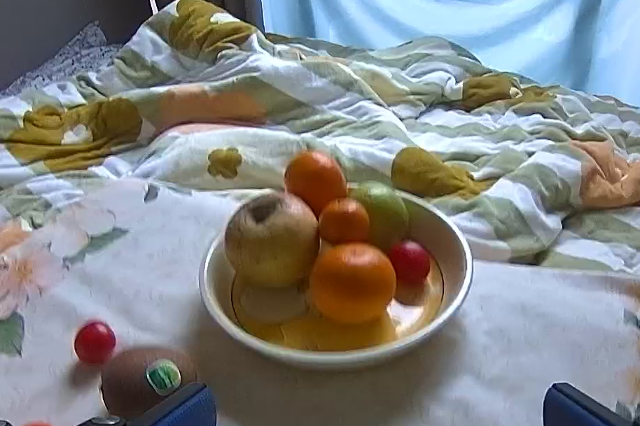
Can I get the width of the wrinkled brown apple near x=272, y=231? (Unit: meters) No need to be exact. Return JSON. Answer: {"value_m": 0.07}
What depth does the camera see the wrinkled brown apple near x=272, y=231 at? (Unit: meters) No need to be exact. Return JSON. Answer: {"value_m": 0.35}
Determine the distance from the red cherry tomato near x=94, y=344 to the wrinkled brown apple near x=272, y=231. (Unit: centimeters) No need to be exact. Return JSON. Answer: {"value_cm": 15}
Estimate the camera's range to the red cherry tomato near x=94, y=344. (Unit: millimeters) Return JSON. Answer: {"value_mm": 325}
